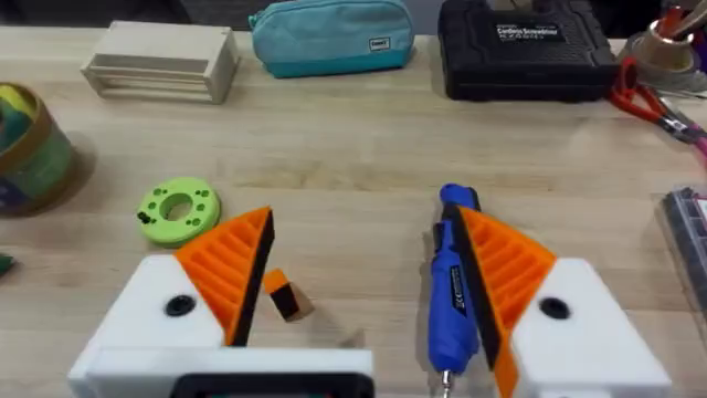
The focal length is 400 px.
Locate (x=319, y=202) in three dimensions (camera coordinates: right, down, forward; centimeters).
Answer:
(-4.7, 1.2, 49.3)

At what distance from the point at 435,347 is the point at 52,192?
0.473m

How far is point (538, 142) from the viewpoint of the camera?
0.544 metres

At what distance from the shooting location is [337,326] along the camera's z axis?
0.412 m

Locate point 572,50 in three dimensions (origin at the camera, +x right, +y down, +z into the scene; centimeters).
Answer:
(29.2, -19.5, 55.0)

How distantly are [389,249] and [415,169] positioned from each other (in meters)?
0.118

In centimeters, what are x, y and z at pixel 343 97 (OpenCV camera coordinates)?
(-2.2, -14.0, 59.1)

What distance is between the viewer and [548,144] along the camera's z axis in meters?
0.541

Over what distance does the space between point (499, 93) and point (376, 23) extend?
0.202 m

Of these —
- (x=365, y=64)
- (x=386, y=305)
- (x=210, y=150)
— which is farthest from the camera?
(x=365, y=64)

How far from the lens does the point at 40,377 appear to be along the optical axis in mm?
387

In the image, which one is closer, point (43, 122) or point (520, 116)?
point (43, 122)

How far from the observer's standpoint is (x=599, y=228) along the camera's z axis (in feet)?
1.547

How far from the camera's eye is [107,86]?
1.924 ft

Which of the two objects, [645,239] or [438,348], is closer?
[438,348]

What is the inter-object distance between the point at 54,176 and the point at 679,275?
2.351ft

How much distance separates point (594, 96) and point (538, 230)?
0.241 metres

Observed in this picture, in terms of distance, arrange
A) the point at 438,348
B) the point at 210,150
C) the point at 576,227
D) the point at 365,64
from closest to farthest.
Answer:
the point at 438,348 → the point at 576,227 → the point at 210,150 → the point at 365,64

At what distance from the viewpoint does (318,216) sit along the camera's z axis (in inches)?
19.01

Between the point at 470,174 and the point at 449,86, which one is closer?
the point at 470,174

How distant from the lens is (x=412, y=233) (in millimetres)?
469

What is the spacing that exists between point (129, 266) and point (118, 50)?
1.054 feet

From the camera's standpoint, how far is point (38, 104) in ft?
1.467
